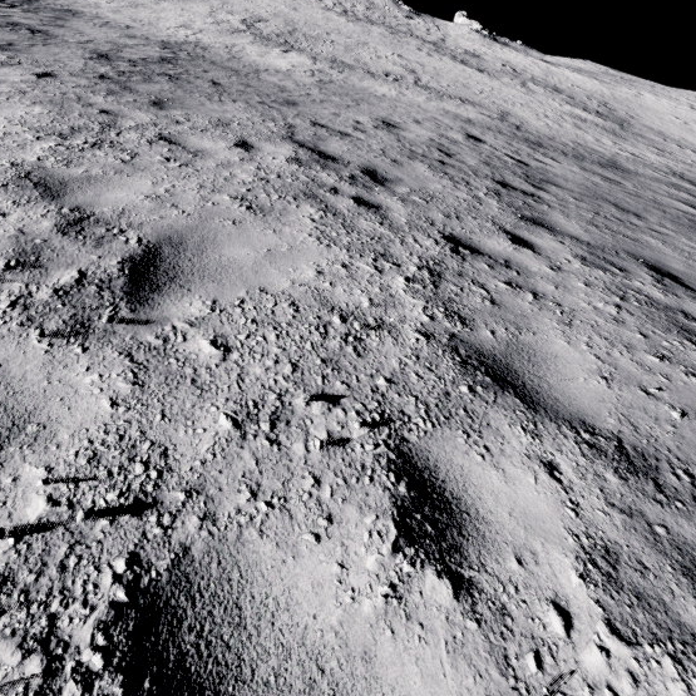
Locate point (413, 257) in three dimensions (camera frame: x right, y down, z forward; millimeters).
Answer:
(628, -864, 3777)

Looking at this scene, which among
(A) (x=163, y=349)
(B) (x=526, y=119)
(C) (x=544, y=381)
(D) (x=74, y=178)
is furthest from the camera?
(B) (x=526, y=119)

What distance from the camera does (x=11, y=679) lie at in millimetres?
1188

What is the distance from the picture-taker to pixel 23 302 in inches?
93.7

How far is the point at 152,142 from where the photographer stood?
514 centimetres

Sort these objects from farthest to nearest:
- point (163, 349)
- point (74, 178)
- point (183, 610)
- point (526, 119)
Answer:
point (526, 119) → point (74, 178) → point (163, 349) → point (183, 610)

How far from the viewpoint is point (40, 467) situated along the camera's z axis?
166cm

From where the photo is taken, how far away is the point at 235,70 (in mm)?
12831

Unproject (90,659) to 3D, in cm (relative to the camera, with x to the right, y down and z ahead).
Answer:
(-75, 91, 124)

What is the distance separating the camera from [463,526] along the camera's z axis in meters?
1.74

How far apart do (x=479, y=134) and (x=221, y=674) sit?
14.8m

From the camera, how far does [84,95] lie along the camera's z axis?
20.7ft

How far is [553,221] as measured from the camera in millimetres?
5984

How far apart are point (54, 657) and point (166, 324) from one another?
1609 mm

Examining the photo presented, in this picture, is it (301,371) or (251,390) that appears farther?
(301,371)

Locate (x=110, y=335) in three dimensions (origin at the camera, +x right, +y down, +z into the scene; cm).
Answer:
(-131, -7, 229)

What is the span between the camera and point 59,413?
186cm

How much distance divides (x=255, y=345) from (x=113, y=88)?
24.6ft

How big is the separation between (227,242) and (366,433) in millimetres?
2143

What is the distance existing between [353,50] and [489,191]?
2308 cm

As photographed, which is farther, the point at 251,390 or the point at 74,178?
the point at 74,178

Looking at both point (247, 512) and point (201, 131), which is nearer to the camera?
point (247, 512)

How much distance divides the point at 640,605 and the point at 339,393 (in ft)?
5.16
